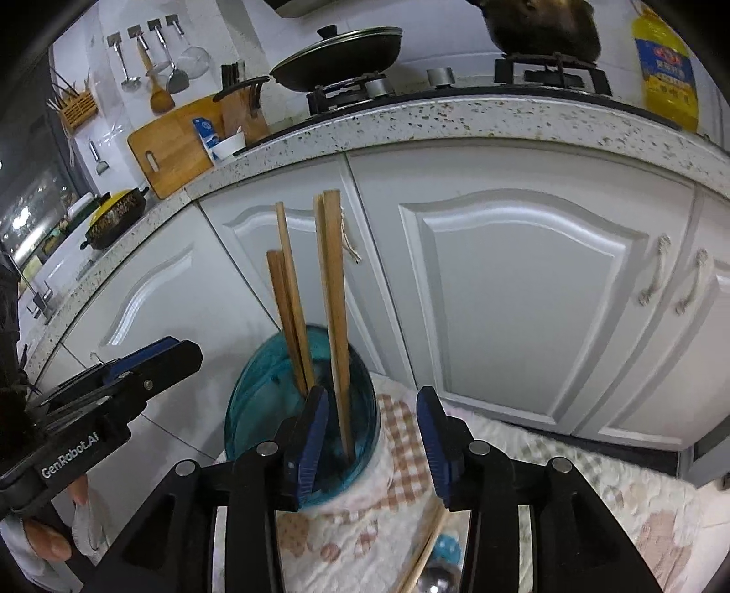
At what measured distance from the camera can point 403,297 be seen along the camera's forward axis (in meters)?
0.481

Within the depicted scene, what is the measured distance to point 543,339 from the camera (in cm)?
38.5

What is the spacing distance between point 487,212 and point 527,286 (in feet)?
0.389

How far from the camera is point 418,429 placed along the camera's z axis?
0.264 meters

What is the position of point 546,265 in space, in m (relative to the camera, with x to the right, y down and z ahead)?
(0.223, -0.073, 0.296)

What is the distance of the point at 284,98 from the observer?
770 mm

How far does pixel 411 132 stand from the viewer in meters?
0.236

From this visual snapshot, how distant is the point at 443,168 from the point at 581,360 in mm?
374

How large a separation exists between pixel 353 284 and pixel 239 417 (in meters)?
0.359

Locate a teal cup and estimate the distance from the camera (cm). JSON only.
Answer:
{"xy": [256, 410], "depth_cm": 20.5}

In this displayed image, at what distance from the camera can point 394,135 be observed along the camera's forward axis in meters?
0.246

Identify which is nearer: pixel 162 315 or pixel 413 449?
pixel 413 449

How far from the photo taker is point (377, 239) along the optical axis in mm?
409

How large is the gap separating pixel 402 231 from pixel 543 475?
0.356 meters

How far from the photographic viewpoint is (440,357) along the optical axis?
56.2 cm

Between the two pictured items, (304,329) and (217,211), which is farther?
(217,211)

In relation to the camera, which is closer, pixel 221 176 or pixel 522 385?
pixel 221 176

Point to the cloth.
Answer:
(608, 490)

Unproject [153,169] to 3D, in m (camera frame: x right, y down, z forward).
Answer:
(-0.670, -0.483, 0.582)
